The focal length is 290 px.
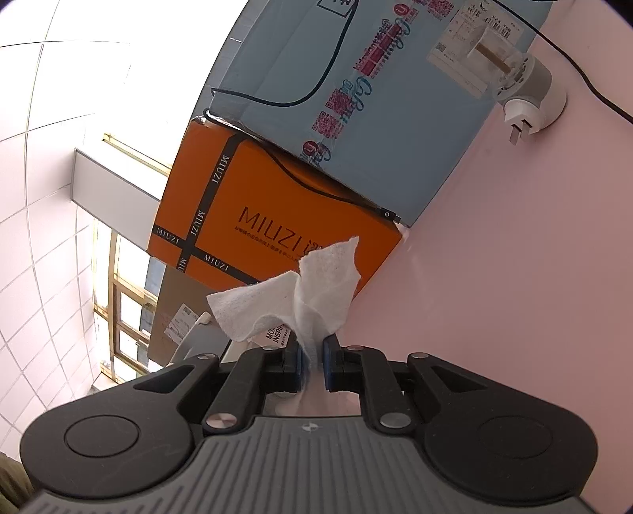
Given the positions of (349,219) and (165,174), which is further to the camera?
(165,174)

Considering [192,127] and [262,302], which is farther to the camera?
[192,127]

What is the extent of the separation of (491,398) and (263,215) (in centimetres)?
31.9

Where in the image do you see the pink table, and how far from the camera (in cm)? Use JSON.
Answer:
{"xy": [514, 277], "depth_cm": 14.4}

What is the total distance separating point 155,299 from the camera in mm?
3014

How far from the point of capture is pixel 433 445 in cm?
4.6

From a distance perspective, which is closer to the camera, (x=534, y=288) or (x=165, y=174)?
(x=534, y=288)

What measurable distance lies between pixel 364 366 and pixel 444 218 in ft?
0.761

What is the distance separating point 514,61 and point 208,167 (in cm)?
33.0

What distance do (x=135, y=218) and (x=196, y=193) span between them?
77.15 inches

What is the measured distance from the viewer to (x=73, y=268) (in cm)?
241.7

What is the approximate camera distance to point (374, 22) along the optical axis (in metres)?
0.230

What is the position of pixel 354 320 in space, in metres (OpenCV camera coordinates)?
(0.058, 0.067, 0.352)

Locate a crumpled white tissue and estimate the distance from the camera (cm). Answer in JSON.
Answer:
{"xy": [301, 293], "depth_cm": 12.3}

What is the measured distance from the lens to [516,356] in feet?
0.382

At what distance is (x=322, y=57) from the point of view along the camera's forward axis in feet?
0.847

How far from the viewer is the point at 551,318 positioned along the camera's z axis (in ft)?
0.346

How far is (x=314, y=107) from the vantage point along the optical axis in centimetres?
28.5

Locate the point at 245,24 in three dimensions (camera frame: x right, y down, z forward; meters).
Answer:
(-0.715, -2.768, 2.506)

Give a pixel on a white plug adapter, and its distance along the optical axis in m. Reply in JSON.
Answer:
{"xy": [530, 103], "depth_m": 0.141}
